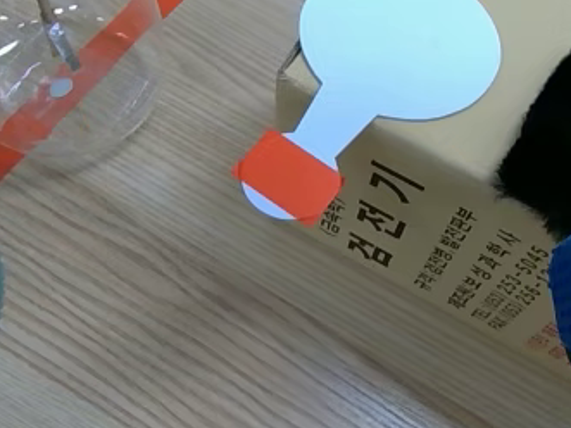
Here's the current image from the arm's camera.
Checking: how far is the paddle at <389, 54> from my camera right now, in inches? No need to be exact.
Close to 9 in.
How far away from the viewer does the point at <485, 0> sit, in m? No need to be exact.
About 0.25 m from the camera.
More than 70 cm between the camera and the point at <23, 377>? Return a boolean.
False
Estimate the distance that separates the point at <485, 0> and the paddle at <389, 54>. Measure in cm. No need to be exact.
5 cm or so.
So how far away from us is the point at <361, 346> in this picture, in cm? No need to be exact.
Roughly 29 cm from the viewpoint.
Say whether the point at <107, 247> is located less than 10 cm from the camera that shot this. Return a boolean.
False
